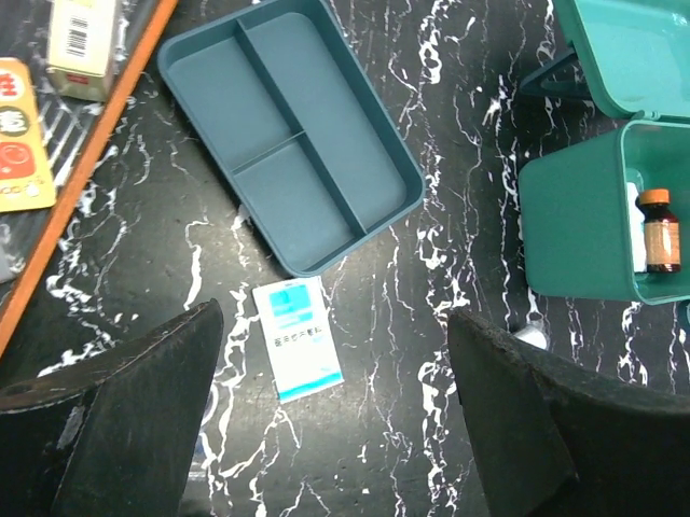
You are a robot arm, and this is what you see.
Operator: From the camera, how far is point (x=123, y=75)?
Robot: 0.306 m
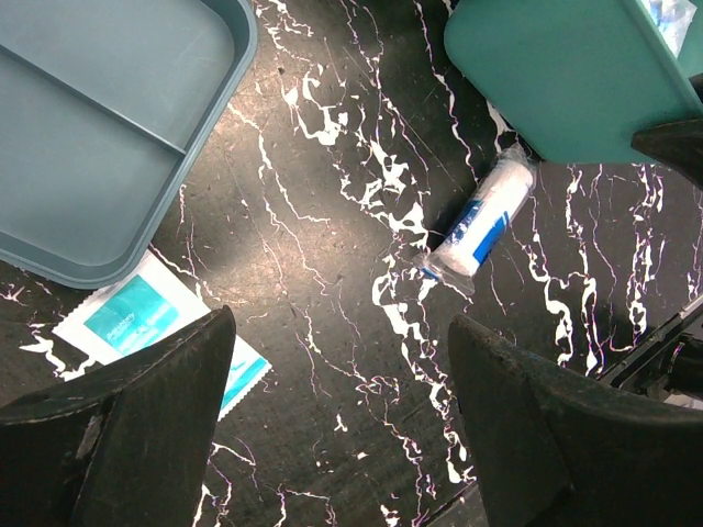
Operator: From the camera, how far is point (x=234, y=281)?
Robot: 0.249 m
